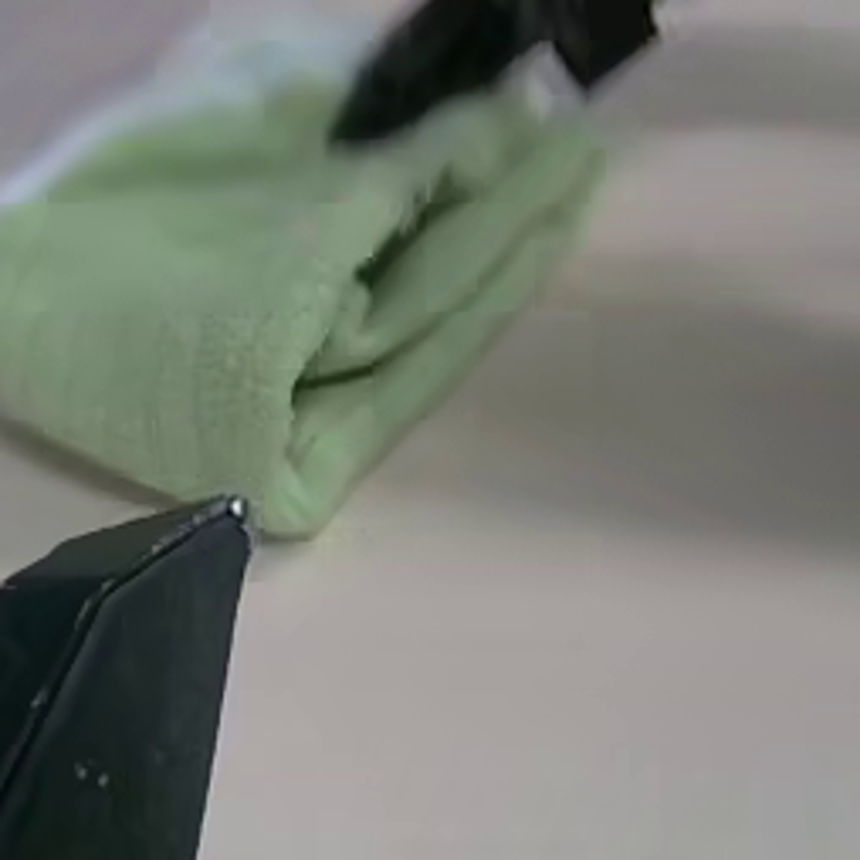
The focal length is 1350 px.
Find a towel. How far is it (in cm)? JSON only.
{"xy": [235, 286], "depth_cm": 30.5}
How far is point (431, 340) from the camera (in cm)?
34.1
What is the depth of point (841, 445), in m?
0.31
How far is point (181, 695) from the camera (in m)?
0.09
